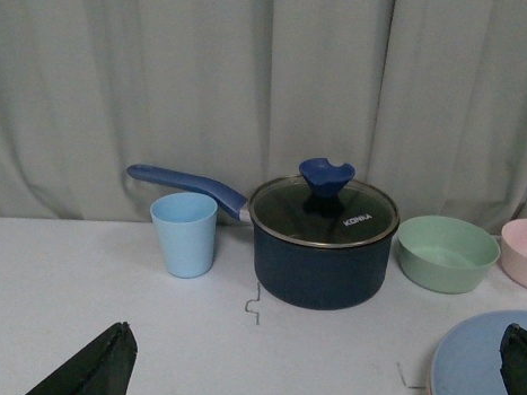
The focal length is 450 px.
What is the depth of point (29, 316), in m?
0.489
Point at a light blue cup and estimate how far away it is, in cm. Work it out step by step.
Location: (181, 254)
Edge pixels: (183, 192), (183, 277)
Size in pixels = 277 − 192 = 85 px
Actual size ≈ 10.4 cm
Depth = focal length × actual size / size in pixels = 450 × 10.4 / 85 = 55.1 cm
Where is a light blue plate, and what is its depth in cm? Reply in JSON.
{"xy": [456, 369], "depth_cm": 40.8}
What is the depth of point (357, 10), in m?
0.466
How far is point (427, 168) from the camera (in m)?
0.574
